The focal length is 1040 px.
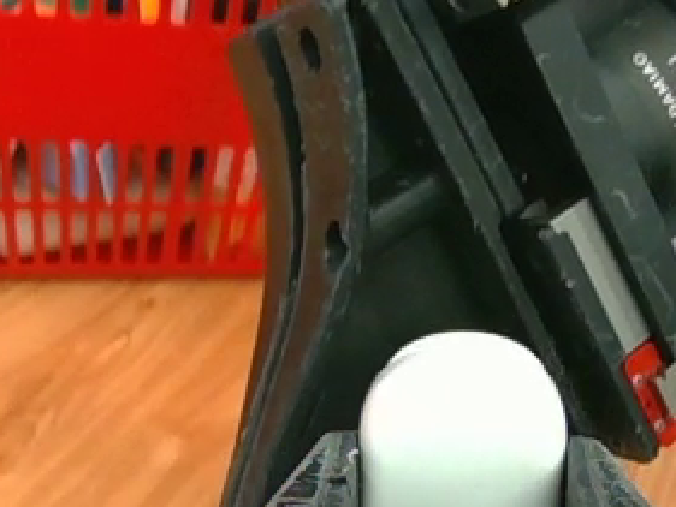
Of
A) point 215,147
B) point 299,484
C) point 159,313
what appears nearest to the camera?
point 299,484

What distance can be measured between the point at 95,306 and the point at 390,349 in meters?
0.482

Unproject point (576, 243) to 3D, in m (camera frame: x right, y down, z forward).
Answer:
(0.041, -0.002, 0.174)

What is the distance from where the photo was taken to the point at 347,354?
184mm

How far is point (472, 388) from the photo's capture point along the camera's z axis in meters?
0.133

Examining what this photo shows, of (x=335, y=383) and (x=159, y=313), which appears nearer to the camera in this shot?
(x=335, y=383)

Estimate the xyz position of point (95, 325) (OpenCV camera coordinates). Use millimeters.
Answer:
(-140, 44, 631)

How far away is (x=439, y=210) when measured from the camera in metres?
0.181

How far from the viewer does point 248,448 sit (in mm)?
191

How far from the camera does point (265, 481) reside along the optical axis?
18.3 centimetres

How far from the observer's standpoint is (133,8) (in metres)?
0.523

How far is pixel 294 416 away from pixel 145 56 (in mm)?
395

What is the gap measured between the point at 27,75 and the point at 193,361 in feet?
0.598

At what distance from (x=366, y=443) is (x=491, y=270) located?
5.3 cm

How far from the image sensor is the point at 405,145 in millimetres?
180

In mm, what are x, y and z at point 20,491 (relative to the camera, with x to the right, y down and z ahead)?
(-155, 119, 530)

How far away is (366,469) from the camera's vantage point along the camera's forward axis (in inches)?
5.08

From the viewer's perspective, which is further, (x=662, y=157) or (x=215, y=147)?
(x=215, y=147)

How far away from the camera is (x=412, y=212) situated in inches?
7.00

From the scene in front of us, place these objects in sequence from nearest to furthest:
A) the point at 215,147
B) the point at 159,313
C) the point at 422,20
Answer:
1. the point at 422,20
2. the point at 215,147
3. the point at 159,313

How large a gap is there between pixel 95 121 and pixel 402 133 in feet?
1.366

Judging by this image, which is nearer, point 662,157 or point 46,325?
point 662,157

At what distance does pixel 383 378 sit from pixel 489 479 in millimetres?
20
